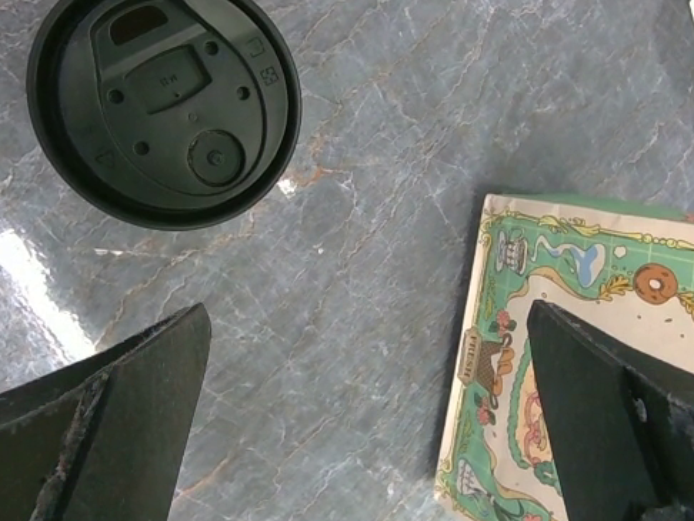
[request] Camera-wise, the spot at pixel (439, 193) or the spot at pixel (670, 453), which is closer?
[reply] spot at pixel (670, 453)
[request] For the log: distance between the spot at pixel (670, 453) and the spot at pixel (439, 193) (inches)? Digits only.
[reply] 11.1
[request] From this vantage point, how far off is the spot at pixel (569, 400) (inches)? Digits only.
[reply] 4.6
[request] Which is farther away in this picture, the spot at pixel (3, 24) or the spot at pixel (212, 14)?
[reply] spot at pixel (3, 24)
[request] Next: the spot at pixel (56, 42) or the spot at pixel (429, 491), which is closer to the camera?
[reply] spot at pixel (56, 42)
